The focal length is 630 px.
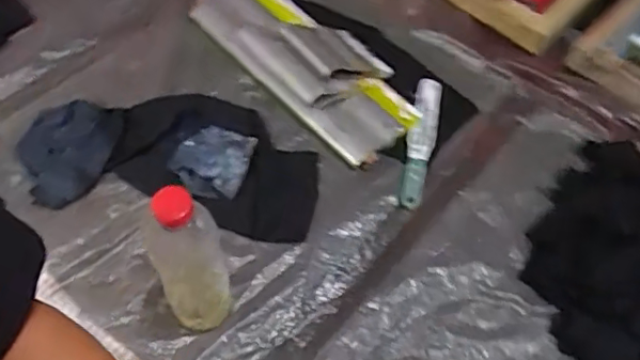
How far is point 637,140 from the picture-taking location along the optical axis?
32.35 inches

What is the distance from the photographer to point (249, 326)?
27.17 inches

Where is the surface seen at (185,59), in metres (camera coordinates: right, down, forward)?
(-0.212, -0.190, 0.997)

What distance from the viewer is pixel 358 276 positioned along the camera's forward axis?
0.752m

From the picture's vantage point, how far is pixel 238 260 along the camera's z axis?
2.426ft

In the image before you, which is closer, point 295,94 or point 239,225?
point 239,225

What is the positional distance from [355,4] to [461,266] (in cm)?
51.4

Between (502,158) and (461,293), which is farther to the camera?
(502,158)

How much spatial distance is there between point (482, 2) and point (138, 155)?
58.2 centimetres

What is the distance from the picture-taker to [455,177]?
832mm

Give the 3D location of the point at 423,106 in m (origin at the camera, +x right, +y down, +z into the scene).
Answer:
(0.145, -0.103, 0.877)

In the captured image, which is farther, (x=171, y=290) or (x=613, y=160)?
(x=613, y=160)

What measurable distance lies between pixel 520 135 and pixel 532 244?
17.4cm

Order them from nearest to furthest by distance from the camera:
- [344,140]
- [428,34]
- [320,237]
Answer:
1. [320,237]
2. [344,140]
3. [428,34]

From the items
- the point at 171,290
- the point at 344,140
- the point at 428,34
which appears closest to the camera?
the point at 171,290

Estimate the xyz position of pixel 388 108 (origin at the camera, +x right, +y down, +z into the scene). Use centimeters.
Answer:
(9.4, -9.9, 86.7)

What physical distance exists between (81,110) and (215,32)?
0.731 ft

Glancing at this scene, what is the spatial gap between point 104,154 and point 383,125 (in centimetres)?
36.9

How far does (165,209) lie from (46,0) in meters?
0.910

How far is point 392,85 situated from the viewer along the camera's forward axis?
0.901 metres

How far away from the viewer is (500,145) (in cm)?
85.7

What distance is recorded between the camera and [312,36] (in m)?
0.873

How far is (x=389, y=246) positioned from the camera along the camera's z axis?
2.521 ft
